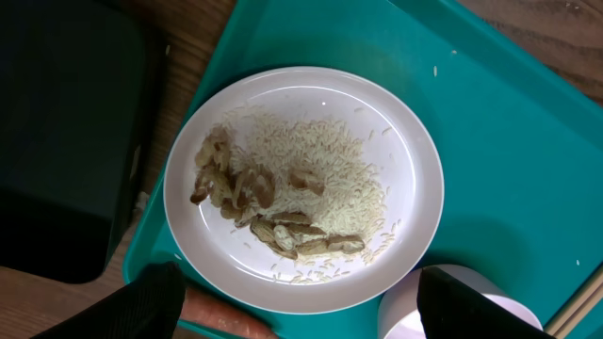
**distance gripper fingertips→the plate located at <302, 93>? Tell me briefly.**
The plate located at <302, 93> lies roughly 0.126 m from the fingertips.

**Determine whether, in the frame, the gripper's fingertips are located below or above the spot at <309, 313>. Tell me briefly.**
In the frame, the gripper's fingertips are above the spot at <309, 313>.

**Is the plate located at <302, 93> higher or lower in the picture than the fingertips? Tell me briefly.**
The plate located at <302, 93> is higher in the picture.

